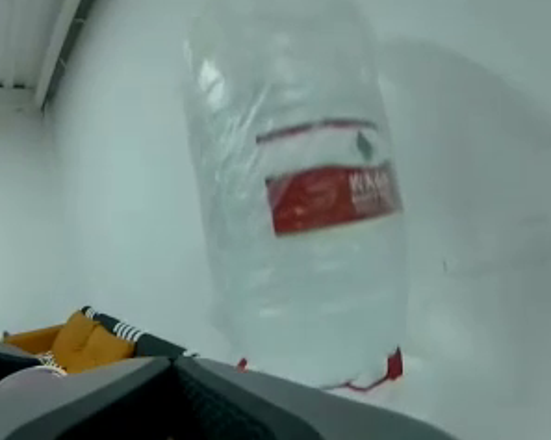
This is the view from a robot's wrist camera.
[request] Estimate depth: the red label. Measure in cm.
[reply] Roughly 26.8 centimeters.
